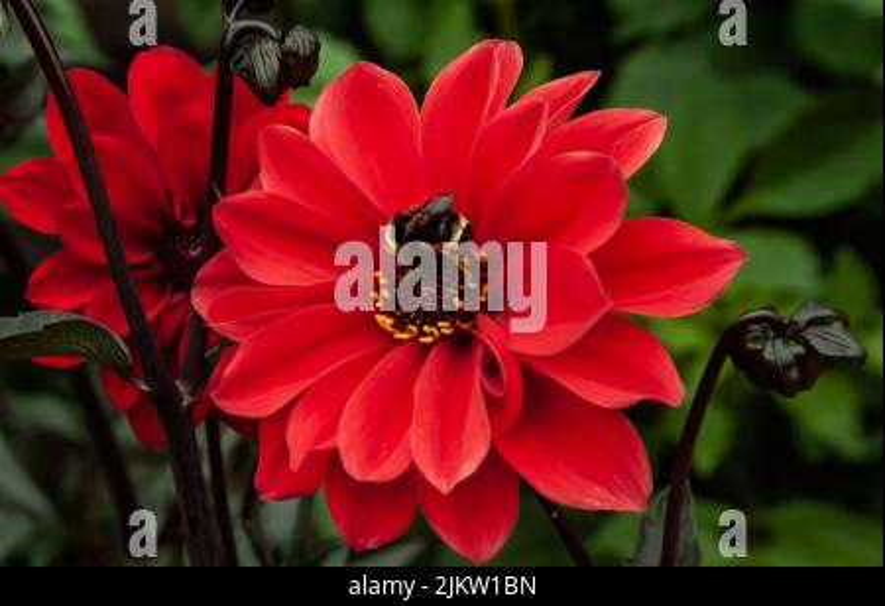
* **measured distance the flower center disc at (439, 292) to the red dahlia flower at (482, 368):** 1.7 centimetres
* **lens-to-flower center disc at (439, 292) distance:** 42.4 centimetres
* **estimated depth of the spot at (48, 168):** 46.8 centimetres
* **lens-to-red dahlia petal at (294, 359) distance:** 42.4 centimetres
